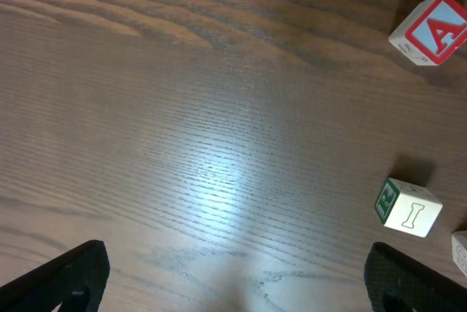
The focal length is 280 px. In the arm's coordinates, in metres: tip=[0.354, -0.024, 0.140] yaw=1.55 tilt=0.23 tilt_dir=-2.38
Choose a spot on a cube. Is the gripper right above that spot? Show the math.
Cube: pixel (407, 207)
Spot straight below the gripper: (262, 145)
Gap right in the picture ~ 0.108 m
Gap up in the picture ~ -0.032 m
Picture right, in the arm's axes = (cos(yaw), sin(yaw)) = (cos(1.55), sin(1.55)) = (0.021, 1.000)
Picture up, in the arm's axes = (-sin(yaw), cos(yaw)) = (-1.000, 0.021)
Move = gap right * picture right + gap up * picture up = 0.108 * (0.021, 1.000) + (-0.032) * (-1.000, 0.021) = (0.034, 0.107) m
Target = tip + move = (0.354, -0.024) + (0.034, 0.107) = (0.388, 0.083) m
Distance to move = sqrt(0.034**2 + 0.107**2) = 0.112 m
Lined up (within 0.02 m)? 0.112 >= 0.02, so no
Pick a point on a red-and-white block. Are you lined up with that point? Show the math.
Red-and-white block: pixel (438, 26)
Spot straight below the gripper: (262, 145)
Gap right in the picture ~ 0.102 m
Gap up in the picture ~ 0.087 m
Picture right, in the arm's axes = (cos(yaw), sin(yaw)) = (cos(1.55), sin(1.55)) = (0.021, 1.000)
Picture up, in the arm's axes = (-sin(yaw), cos(yaw)) = (-1.000, 0.021)
Move = gap right * picture right + gap up * picture up = 0.102 * (0.021, 1.000) + 0.087 * (-1.000, 0.021) = (-0.085, 0.104) m
Target = tip + move = (0.354, -0.024) + (-0.085, 0.104) = (0.269, 0.080) m
Distance to move = sqrt((-0.085)**2 + 0.104**2) = 0.134 m
Lined up (within 0.02 m)? 0.134 >= 0.02, so no
